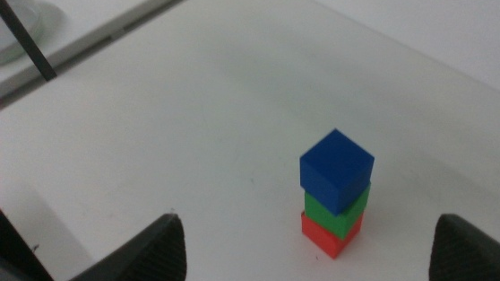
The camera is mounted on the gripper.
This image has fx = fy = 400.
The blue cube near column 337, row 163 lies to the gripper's right.
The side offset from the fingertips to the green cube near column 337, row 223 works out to 4.3 centimeters to the right.
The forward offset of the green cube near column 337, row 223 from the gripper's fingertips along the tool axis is 25.1 centimeters.
